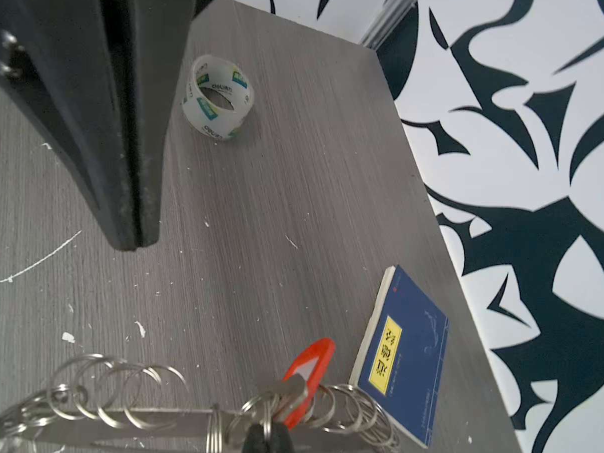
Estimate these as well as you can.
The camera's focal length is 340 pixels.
- Of the spot at (515, 44) and the spot at (212, 118), which one is farther from the camera?
- The spot at (515, 44).
- Quick one: depth of the spot at (395, 409)? No need to be exact.
- 41 cm.
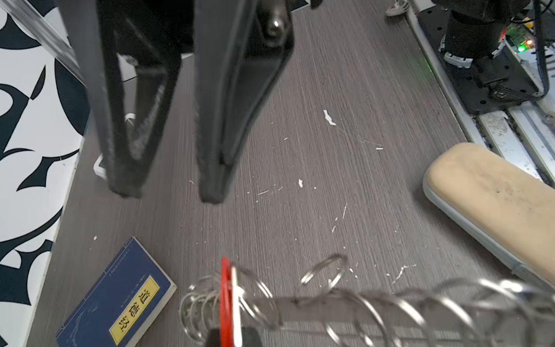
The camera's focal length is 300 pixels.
- Of the spot at (474, 51) and the spot at (314, 77), which one is farther from the camera?
- The spot at (314, 77).
- Quick one: depth of the spot at (72, 231)? No need to be exact.
- 52 cm.
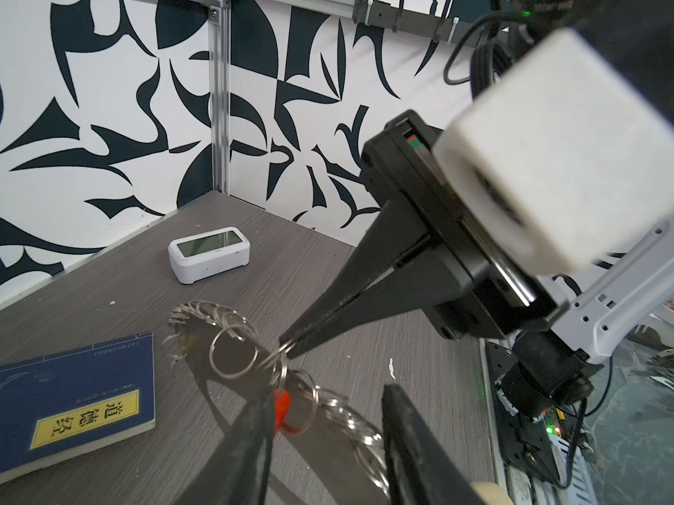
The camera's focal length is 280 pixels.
- Of the spot at (633, 325) and the spot at (637, 364), which one is farther from the camera?
- The spot at (637, 364).
- Quick one: depth of the spot at (477, 417)? No need to be exact.
- 44 cm.
